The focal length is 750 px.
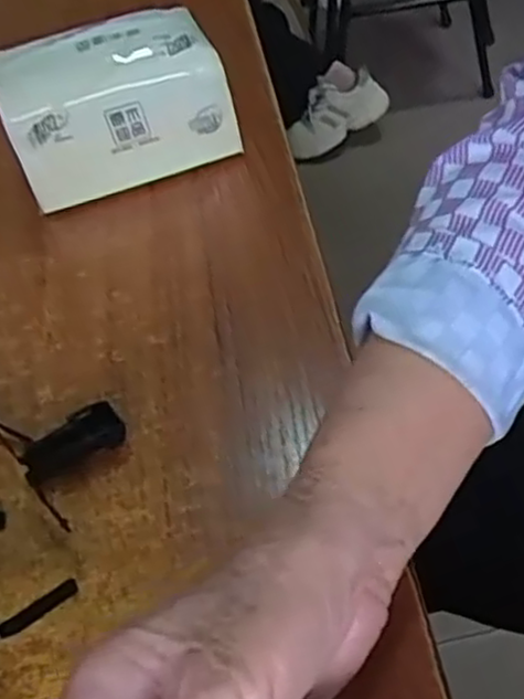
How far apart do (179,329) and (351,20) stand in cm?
124.5

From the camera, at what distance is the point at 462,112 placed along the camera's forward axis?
1.652m

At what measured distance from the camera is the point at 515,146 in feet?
0.978

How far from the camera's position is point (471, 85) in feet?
5.319

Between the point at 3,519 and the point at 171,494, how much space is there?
0.075m

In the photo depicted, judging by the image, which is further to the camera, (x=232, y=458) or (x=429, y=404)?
(x=232, y=458)

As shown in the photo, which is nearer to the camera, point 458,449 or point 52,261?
point 458,449

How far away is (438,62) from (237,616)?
157.4cm

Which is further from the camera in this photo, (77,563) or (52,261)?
(52,261)

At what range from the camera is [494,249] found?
0.287 metres

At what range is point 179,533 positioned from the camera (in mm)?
326

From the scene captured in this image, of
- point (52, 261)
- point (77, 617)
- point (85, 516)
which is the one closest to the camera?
point (77, 617)

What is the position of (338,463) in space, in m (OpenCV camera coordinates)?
(0.025, 0.037, 0.240)

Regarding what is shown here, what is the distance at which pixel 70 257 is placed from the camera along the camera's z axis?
18.75 inches

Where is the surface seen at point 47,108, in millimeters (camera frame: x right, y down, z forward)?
(-120, -135, 467)

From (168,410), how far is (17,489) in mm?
77

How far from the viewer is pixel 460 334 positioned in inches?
10.65

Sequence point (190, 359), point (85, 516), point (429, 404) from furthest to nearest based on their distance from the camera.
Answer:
point (190, 359), point (85, 516), point (429, 404)

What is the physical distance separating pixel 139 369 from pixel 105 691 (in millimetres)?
212

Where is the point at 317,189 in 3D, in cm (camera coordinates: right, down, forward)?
(11.4, -31.6, 154.5)

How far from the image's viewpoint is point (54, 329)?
43.2 cm

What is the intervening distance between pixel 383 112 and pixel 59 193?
44.89 inches

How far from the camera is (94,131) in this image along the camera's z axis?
480 millimetres
